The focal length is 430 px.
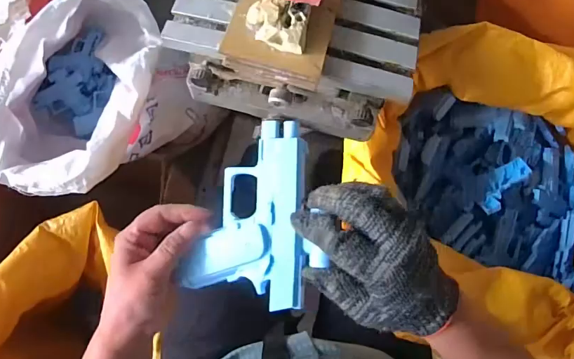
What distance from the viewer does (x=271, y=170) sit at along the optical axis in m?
0.33

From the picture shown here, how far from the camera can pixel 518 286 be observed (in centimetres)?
50.1

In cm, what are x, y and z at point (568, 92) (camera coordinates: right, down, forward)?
(38.0, -10.2, 48.1)

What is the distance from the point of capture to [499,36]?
0.50 meters

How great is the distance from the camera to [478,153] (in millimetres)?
667

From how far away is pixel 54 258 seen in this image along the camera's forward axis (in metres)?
0.64

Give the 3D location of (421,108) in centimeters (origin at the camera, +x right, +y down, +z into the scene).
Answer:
(20.3, -10.2, 62.2)

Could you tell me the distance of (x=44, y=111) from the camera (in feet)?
2.93

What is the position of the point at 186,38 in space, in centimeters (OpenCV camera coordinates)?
(-9.1, -12.7, 37.1)

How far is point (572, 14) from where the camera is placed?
0.51 meters

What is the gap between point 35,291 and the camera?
2.046 ft

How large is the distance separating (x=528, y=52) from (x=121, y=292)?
0.54 metres

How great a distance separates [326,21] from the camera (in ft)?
1.22
